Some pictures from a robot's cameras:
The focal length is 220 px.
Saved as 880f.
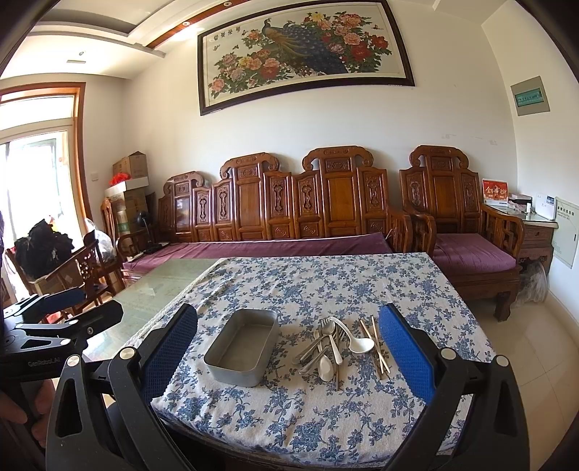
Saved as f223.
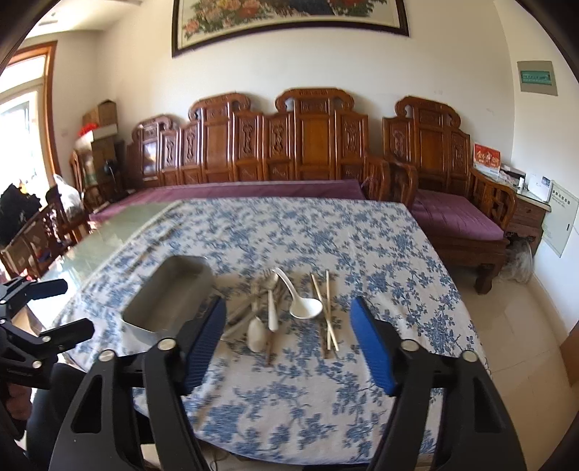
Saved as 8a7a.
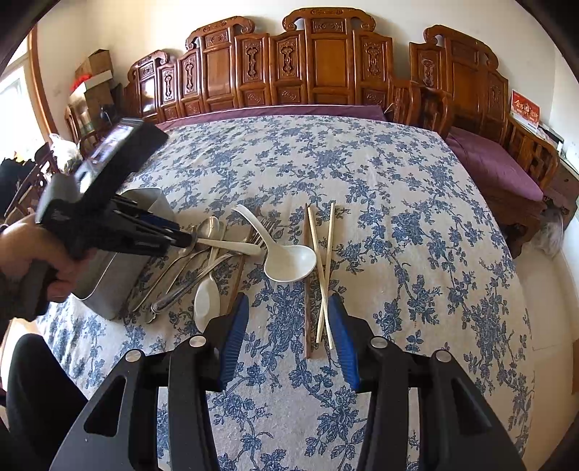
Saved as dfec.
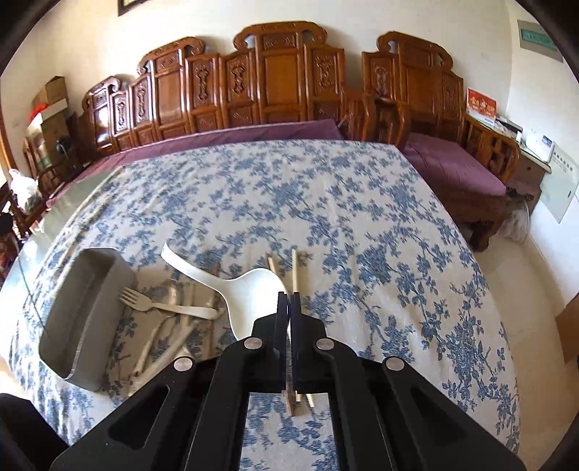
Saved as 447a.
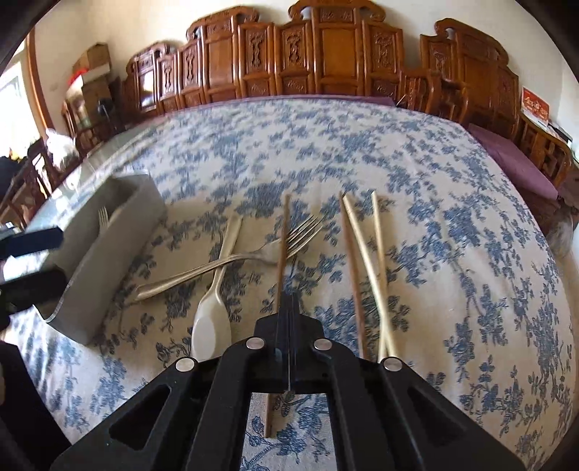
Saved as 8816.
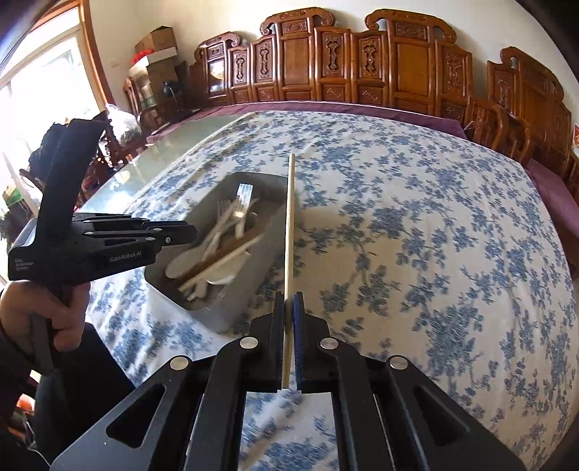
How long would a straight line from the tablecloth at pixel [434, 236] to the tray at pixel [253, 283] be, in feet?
It's about 0.8ft.
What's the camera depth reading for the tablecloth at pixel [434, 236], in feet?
Close to 0.8ft.
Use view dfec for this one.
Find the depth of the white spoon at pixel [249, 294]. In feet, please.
I'd say 0.5ft.
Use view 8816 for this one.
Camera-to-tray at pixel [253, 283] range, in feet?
The tray at pixel [253, 283] sits about 0.8ft away.
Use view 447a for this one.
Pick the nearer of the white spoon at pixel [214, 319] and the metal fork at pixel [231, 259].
The white spoon, I think.
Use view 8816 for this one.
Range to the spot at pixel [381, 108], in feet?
3.1ft from the camera.
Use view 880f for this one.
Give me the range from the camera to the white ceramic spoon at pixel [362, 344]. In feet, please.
I'd say 1.5ft.
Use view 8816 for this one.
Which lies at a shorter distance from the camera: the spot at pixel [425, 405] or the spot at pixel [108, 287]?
Pretty sure it's the spot at pixel [425, 405].
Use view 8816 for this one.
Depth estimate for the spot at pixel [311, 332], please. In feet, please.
The spot at pixel [311, 332] sits about 0.3ft away.
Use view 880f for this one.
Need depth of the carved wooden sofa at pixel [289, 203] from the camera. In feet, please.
Estimated at 5.4ft.
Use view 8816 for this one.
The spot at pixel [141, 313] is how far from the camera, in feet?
Maybe 0.8ft.
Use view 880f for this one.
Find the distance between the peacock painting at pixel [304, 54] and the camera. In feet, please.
Around 4.2ft.
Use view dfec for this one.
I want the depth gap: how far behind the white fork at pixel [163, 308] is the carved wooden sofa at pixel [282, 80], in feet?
The carved wooden sofa at pixel [282, 80] sits 2.4ft further back.
